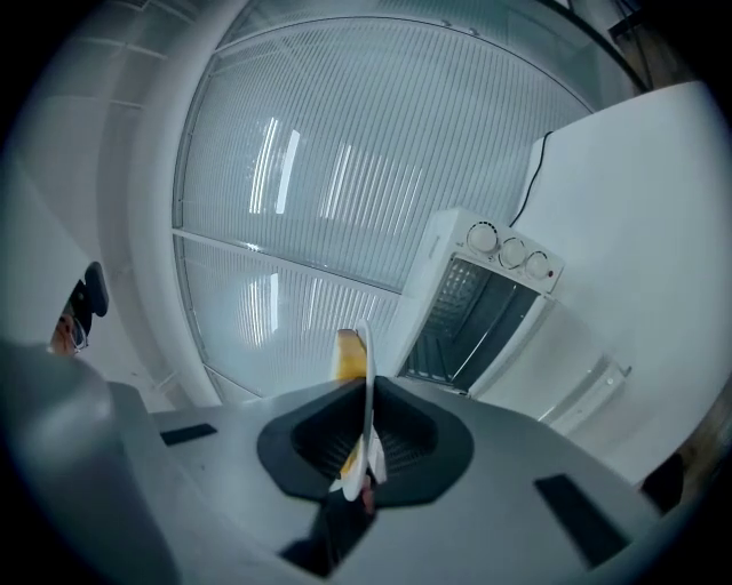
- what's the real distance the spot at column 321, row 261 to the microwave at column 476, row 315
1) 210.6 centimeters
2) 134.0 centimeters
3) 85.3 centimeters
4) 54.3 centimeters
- 4) 54.3 centimeters
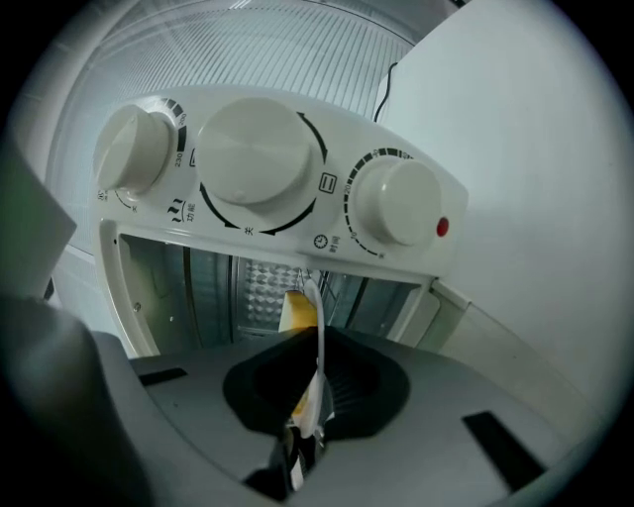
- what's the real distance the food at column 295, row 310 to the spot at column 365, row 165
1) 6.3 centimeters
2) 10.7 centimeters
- 2) 10.7 centimeters
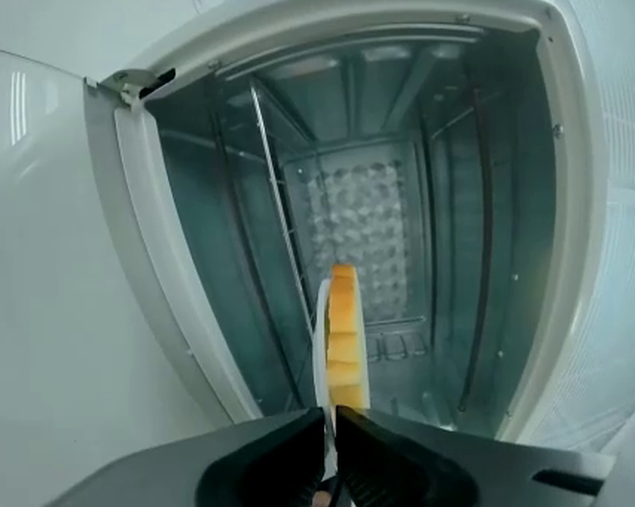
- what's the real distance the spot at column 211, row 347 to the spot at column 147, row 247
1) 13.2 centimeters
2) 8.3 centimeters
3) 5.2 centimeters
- 2) 8.3 centimeters
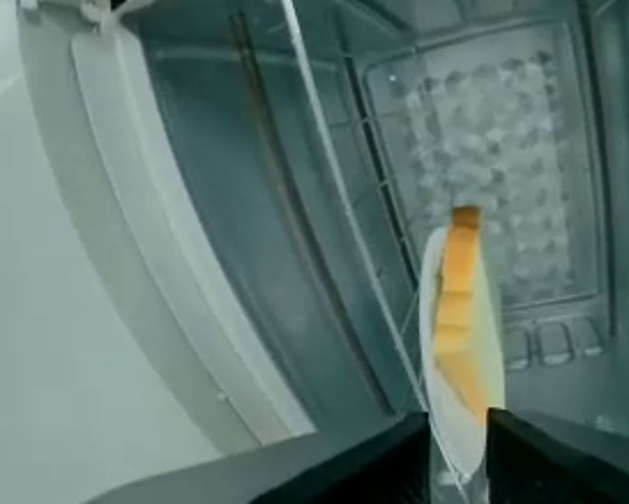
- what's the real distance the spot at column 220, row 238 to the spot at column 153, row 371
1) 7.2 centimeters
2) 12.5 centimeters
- 1) 7.2 centimeters
